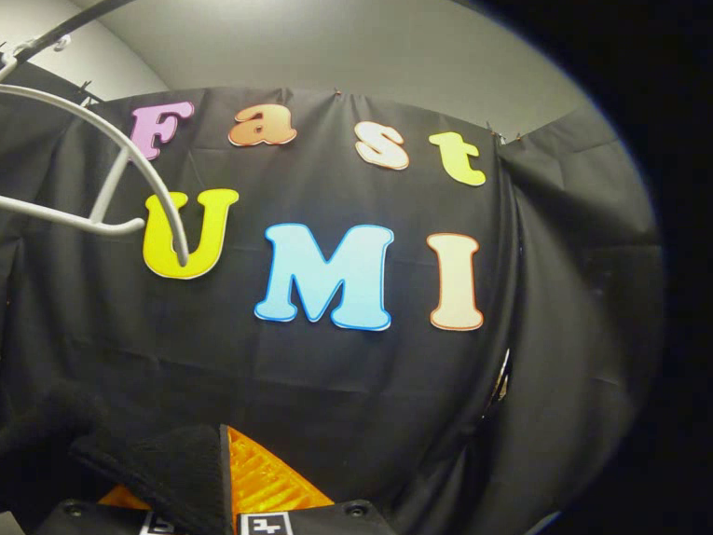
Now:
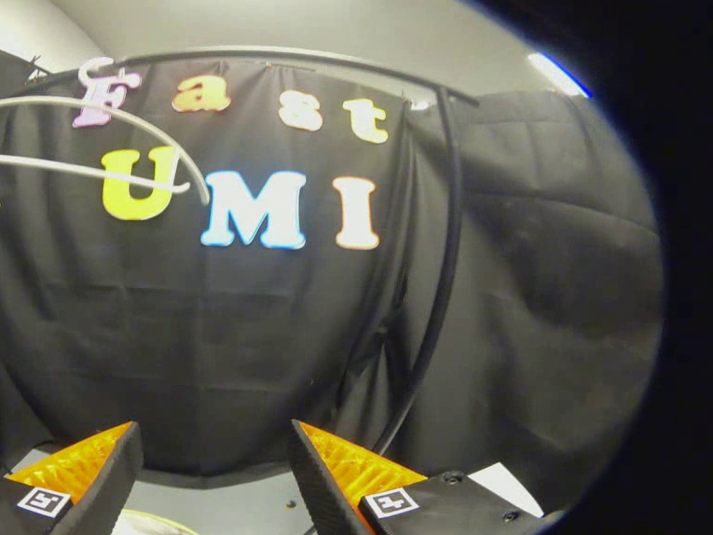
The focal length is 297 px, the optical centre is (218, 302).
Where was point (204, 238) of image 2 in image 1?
[259, 309]
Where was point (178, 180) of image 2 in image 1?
[231, 232]
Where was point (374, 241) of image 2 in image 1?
[477, 320]
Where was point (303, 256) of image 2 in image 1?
[386, 342]
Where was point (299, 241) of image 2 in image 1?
[382, 321]
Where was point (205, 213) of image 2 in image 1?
[263, 278]
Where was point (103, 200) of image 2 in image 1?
[144, 252]
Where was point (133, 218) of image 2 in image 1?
[176, 276]
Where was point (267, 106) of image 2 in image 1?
[340, 140]
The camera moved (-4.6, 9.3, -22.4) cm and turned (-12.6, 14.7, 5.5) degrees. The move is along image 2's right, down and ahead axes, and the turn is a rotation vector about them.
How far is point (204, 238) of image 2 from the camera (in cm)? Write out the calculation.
Match in image 1: (259, 309)
Lens distortion: too large to triangulate
Depth ≈ 94.2 cm
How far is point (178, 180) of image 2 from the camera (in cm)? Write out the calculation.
Match in image 1: (231, 232)
Lens distortion: too large to triangulate
Depth ≈ 92.0 cm
